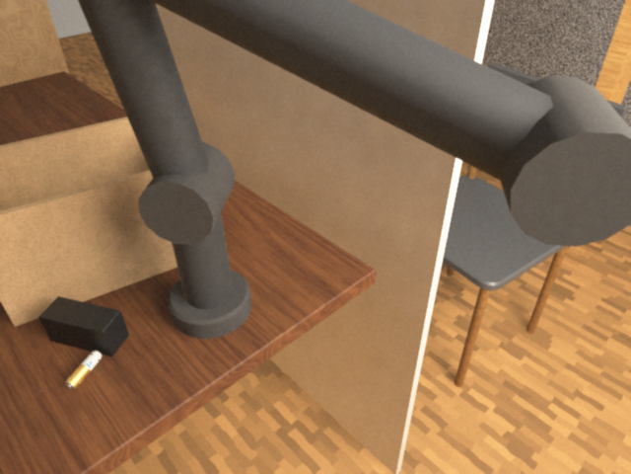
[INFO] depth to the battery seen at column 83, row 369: 599 mm
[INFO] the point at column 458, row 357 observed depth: 1678 mm
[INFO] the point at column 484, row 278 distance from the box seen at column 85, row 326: 1022 mm
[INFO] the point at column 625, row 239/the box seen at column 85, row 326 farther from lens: the point at column 625, row 239
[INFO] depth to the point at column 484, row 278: 1315 mm
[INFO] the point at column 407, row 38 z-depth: 338 mm
